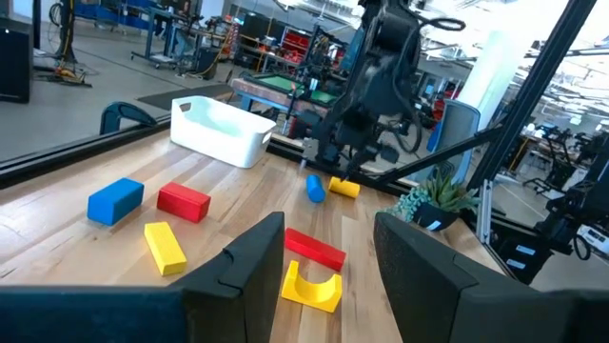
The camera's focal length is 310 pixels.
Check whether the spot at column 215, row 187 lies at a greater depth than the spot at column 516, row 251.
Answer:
no
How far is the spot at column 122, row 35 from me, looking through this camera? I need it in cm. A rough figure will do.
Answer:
505
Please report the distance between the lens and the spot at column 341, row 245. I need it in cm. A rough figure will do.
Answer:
48
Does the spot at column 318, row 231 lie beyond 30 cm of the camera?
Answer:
yes
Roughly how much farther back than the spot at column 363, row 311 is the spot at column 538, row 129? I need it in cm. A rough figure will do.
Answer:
326
